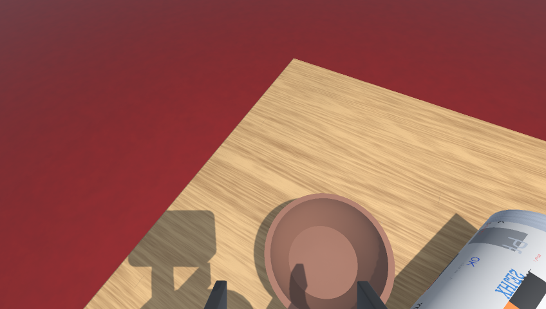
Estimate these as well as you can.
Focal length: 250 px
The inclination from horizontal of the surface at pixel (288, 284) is 62 degrees.
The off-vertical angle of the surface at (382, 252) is 16 degrees.
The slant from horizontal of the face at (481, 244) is 69 degrees.
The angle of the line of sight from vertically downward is 33 degrees.
